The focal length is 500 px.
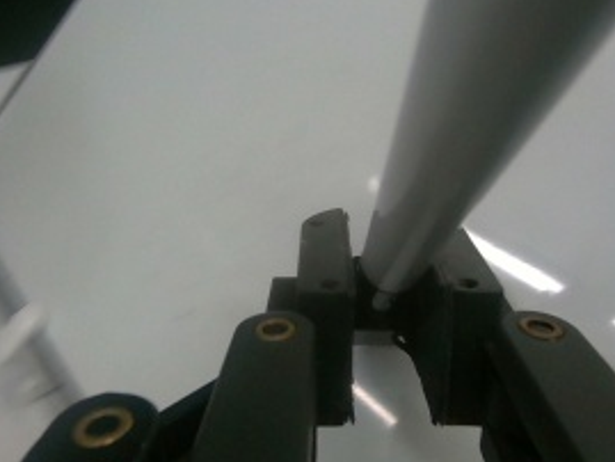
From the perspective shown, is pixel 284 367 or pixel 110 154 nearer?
pixel 284 367

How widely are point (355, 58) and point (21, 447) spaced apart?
0.576 ft

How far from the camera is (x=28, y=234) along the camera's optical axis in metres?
0.202

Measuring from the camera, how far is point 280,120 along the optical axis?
0.154 meters

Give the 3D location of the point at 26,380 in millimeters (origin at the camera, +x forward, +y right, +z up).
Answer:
(194, -107, -57)

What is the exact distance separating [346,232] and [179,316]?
0.072m

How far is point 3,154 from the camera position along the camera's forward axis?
23.2 centimetres

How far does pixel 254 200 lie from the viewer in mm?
150

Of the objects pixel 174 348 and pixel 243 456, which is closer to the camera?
pixel 243 456

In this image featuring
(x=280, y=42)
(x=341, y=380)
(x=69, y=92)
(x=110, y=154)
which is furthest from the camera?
(x=69, y=92)

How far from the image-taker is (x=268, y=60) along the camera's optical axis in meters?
0.164

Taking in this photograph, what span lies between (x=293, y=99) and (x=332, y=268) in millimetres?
83

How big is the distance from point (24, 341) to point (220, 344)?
0.269 feet

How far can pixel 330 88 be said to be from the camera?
148mm

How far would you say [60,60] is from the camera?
0.232 meters

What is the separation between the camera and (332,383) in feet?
0.263

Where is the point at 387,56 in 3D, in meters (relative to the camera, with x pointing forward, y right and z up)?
(0.142, 0.023, 0.051)
